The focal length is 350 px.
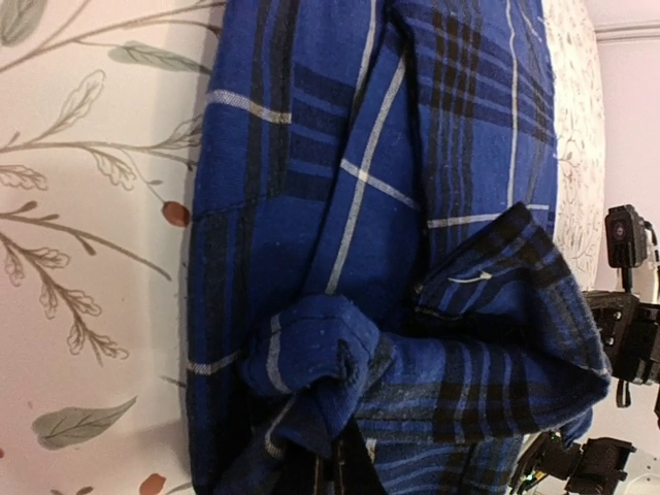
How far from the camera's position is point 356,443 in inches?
2.83

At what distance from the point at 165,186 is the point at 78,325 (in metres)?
0.041

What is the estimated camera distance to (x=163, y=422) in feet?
0.276

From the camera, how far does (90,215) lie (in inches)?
2.72

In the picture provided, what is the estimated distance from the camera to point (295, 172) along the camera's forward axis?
9.8 cm

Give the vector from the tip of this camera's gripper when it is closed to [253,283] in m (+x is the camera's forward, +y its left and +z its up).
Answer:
(0.000, 0.020, 0.041)

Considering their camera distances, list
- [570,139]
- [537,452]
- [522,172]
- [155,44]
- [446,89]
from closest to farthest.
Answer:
[155,44] → [446,89] → [522,172] → [570,139] → [537,452]

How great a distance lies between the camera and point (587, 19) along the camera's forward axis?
42.1 centimetres

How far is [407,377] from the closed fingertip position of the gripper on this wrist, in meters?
0.029

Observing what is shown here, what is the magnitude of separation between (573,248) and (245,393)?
0.396 m

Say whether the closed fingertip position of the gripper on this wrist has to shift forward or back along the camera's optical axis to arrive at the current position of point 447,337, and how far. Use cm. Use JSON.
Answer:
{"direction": "forward", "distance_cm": 3.0}

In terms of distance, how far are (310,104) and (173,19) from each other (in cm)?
4.7

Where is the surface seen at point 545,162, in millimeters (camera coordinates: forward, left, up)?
(207, -151, 55)

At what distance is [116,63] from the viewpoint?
0.220 ft

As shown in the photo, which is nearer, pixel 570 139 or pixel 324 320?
pixel 324 320

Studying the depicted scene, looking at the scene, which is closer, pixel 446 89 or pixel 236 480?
pixel 236 480

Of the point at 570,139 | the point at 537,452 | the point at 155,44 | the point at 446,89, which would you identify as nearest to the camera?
the point at 155,44

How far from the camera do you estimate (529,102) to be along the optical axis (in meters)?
0.167

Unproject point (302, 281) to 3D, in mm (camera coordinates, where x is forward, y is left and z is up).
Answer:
(104, 7, -11)

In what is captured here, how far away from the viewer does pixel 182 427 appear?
0.088m

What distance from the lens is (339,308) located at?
0.092 metres

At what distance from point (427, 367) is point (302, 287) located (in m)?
0.049

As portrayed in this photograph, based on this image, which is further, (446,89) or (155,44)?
(446,89)

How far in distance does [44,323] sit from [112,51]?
0.221 feet

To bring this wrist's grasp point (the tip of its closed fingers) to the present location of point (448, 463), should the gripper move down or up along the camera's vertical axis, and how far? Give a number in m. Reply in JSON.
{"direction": "down", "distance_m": 0.048}

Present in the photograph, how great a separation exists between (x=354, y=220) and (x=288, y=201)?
2.4 centimetres

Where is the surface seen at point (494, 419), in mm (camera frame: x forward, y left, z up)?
(108, -61, -64)
